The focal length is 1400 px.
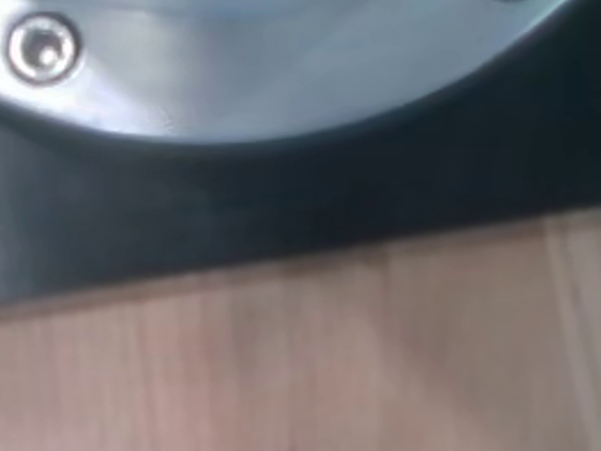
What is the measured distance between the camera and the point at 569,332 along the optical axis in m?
0.170

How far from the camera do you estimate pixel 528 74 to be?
15.8 centimetres

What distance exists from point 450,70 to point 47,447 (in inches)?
2.62

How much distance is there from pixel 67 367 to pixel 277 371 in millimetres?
26

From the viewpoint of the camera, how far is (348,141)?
0.159 meters

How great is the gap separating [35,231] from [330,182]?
3.8 centimetres

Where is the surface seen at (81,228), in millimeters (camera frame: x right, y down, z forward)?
(-27, 0, 170)

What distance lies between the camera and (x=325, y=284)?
172 millimetres

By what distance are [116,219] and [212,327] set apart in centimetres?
1.8

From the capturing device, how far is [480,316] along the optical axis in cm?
17.1

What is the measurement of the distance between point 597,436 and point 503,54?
0.155ft

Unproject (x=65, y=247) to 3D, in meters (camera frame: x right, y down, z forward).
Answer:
(-0.029, 0.003, 0.169)

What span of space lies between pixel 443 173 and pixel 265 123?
21 mm

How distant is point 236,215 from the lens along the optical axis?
0.169 meters

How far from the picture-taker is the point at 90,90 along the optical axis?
0.158 metres

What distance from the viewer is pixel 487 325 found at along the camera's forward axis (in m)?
0.171

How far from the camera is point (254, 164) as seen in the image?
15.9cm

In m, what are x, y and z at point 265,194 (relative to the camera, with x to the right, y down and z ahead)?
(-0.004, -0.004, 0.158)
